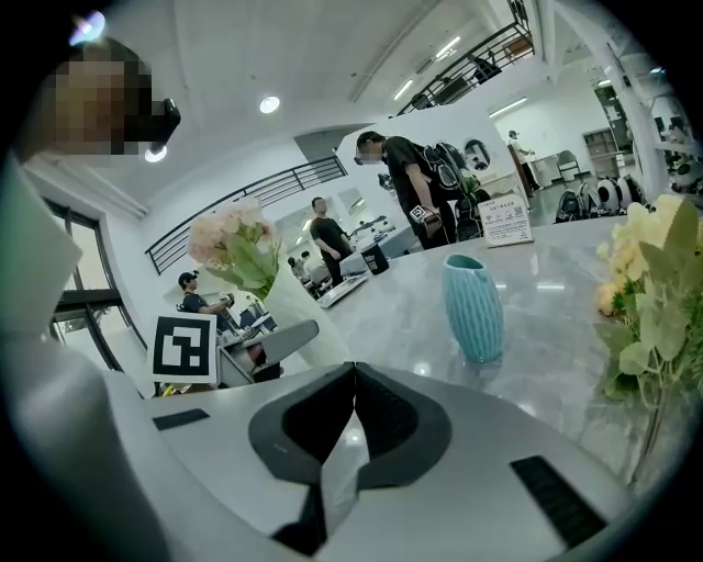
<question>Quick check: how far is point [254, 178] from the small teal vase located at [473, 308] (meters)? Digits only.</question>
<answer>5.51</answer>
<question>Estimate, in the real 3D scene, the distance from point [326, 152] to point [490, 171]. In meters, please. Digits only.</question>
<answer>4.92</answer>
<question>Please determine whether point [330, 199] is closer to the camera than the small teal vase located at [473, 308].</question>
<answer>No</answer>
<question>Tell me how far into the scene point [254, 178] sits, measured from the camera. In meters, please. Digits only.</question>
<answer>3.74</answer>
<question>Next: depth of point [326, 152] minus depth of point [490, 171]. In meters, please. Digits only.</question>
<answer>2.67</answer>
